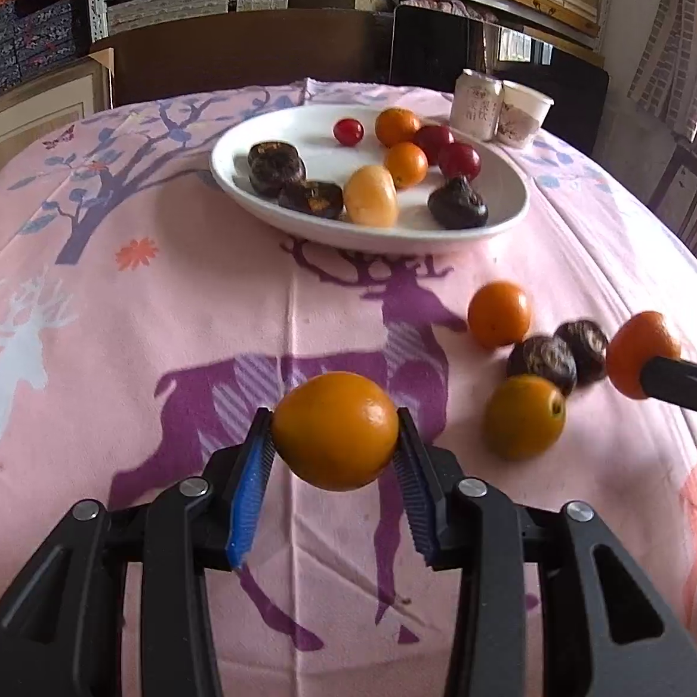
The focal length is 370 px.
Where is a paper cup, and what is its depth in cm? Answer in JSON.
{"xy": [525, 114], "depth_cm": 36.4}
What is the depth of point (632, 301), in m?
0.222
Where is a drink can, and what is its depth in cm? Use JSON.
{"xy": [477, 102], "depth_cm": 36.8}
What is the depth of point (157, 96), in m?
0.859
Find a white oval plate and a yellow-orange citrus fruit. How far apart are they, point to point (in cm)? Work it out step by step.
White oval plate: at (507, 197), depth ≈ 25.7 cm
Yellow-orange citrus fruit: at (336, 429), depth ≈ 9.6 cm
Gap across the image ≈ 19.1 cm
Depth gap = 25.7 − 9.6 = 16.1 cm
Distance = √(gap across the image² + depth gap²) = √(19.1² + 16.1²) = 25.0 cm
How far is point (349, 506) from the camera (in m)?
0.131
